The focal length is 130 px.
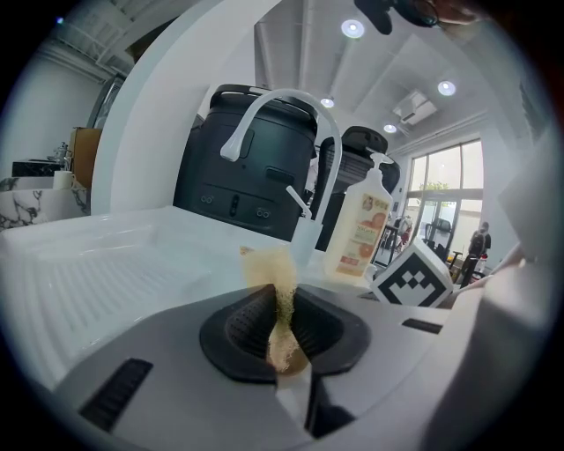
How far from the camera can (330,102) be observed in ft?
13.177

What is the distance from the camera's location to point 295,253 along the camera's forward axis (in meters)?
0.283

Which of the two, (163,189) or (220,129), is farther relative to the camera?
(220,129)

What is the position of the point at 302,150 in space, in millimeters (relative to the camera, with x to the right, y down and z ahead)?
(97, -305, 522)

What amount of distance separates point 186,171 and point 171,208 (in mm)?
203

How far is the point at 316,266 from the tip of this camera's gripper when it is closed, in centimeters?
22.3

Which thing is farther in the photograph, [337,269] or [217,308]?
[337,269]

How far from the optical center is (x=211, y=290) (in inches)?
10.16

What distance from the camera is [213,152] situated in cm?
46.2

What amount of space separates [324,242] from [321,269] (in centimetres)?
44.4

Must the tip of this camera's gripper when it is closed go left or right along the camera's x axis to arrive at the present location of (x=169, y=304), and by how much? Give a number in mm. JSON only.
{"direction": "left", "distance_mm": 186}

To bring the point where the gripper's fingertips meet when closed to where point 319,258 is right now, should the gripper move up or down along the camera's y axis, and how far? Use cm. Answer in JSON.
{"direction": "down", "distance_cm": 4.6}

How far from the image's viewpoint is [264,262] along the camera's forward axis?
0.340 ft

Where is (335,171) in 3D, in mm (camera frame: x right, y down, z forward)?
(118, -107, 261)

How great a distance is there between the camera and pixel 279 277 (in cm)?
9.5

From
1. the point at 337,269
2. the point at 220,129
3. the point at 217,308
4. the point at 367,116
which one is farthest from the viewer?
the point at 367,116

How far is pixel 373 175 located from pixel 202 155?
0.592 meters

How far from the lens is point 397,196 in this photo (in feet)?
15.456

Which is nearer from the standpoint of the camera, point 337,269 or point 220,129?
point 337,269

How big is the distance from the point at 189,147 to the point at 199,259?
0.501 meters

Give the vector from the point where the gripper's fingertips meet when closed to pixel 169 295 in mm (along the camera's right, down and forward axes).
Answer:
(-193, 71, 58)

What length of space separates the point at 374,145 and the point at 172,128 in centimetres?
87.9

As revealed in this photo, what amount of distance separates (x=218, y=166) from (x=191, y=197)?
173 mm

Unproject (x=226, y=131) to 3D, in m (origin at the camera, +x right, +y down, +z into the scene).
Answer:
(-0.215, -0.360, 0.450)

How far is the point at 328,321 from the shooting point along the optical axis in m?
0.060

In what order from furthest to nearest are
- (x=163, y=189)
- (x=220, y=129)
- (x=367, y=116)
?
1. (x=367, y=116)
2. (x=220, y=129)
3. (x=163, y=189)

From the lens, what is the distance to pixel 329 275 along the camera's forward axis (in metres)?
0.279
